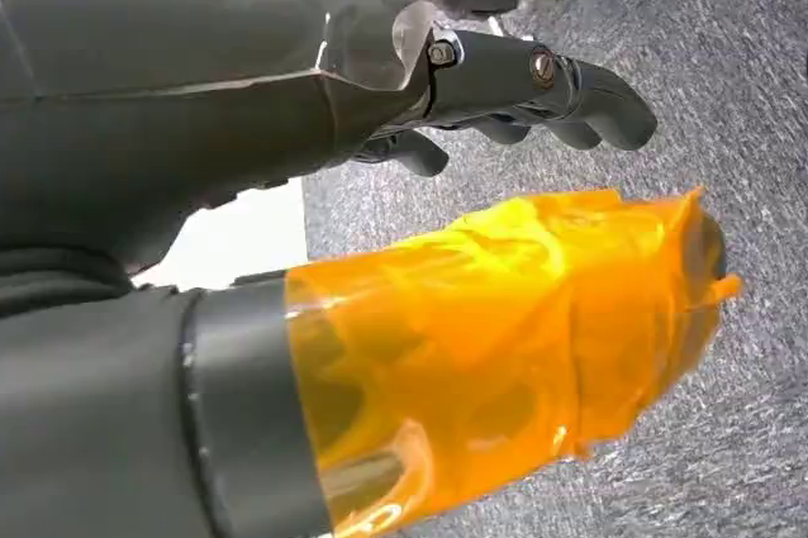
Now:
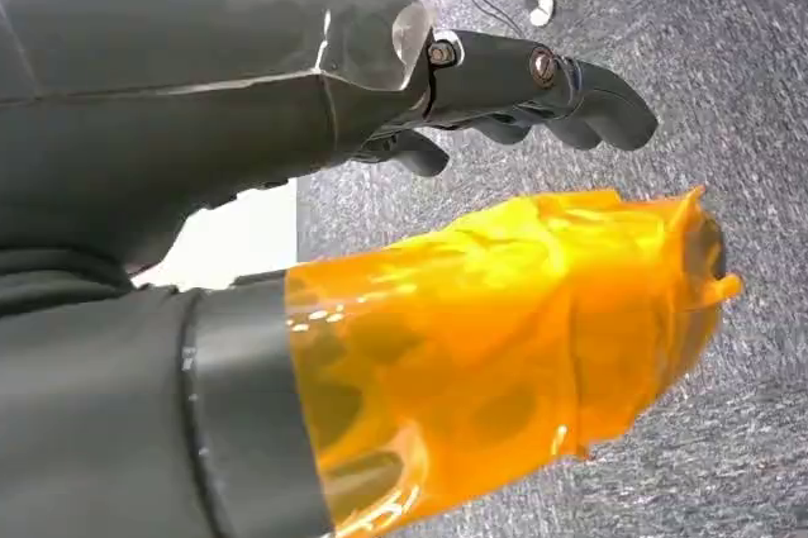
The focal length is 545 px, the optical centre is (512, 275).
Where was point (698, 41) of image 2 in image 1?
[675, 58]
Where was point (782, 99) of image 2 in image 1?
[761, 104]
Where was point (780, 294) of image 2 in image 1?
[784, 293]
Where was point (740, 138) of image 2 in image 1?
[726, 146]
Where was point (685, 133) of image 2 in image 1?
[673, 147]
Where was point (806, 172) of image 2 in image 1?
[794, 171]
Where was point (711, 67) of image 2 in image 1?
[690, 82]
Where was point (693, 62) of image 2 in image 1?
[672, 80]
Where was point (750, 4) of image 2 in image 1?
[720, 19]
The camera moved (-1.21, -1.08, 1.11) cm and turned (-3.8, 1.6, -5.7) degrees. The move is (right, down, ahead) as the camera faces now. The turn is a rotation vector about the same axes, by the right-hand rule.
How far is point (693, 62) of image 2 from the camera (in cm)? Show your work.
Same point in image 1: (672, 80)
Lens distortion: small
With the camera's turn undone = (672, 80) rotated by (3.8, -1.6, 5.7) degrees = (680, 57)
Disparity in x = 680 − 693 = -13 px
Pixels from centre = 680 − 512 = 168 px
Depth = (focal length × move right − pixels from centre × move ahead) / disparity = (545 × (-1.21) − 168 × 1.11) / (-13) = (-659.45 − 186.48) / (-13) = -845.93 / (-13) = 65.1 cm
